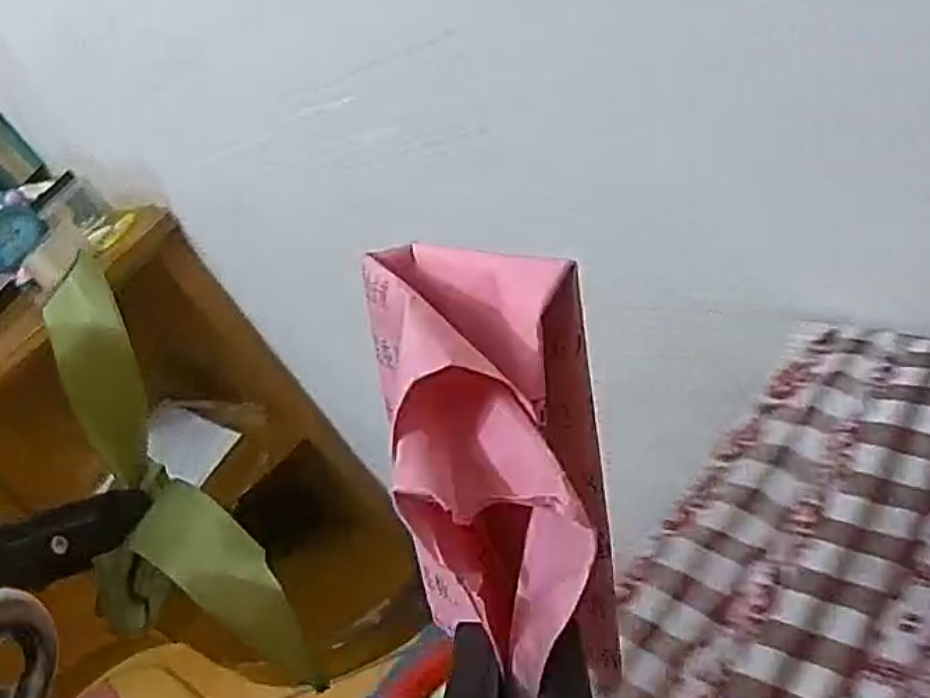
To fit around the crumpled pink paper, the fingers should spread 2.8 cm.
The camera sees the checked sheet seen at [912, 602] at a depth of 26.6 cm.
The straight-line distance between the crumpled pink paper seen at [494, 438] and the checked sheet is 21.6 cm.
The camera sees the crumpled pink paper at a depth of 10.7 cm.
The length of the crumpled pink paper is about 5.9 cm.
